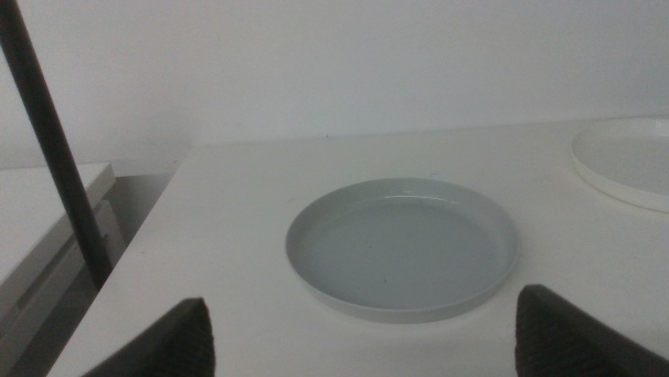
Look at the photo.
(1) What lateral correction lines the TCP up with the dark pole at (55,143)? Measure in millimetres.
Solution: The lateral offset of the dark pole at (55,143) from the gripper fingertips is 240 mm left.
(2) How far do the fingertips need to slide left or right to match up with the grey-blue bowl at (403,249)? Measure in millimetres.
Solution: Measured left/right from the fingertips, the grey-blue bowl at (403,249) sits 37 mm right.
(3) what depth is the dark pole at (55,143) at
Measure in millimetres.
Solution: From the lens, the dark pole at (55,143) is about 399 mm away.
